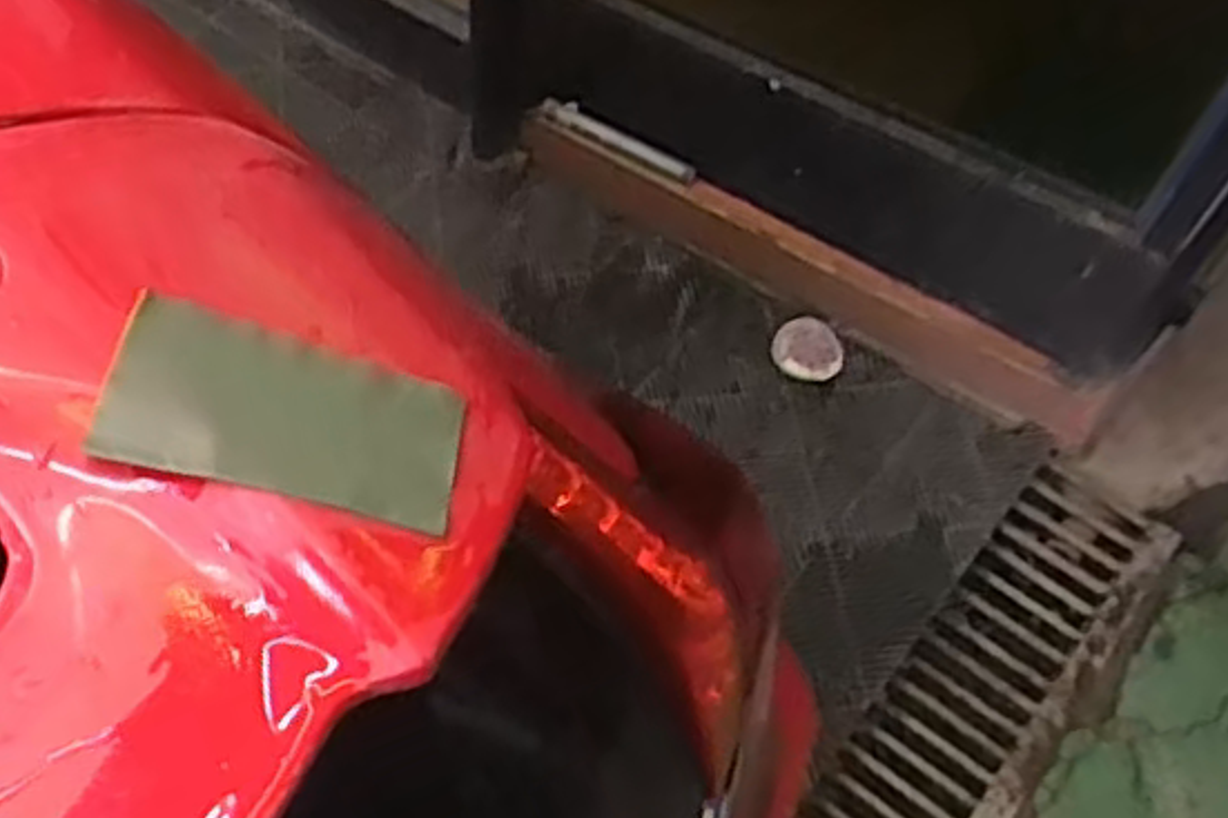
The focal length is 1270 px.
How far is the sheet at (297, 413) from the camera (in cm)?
42.1
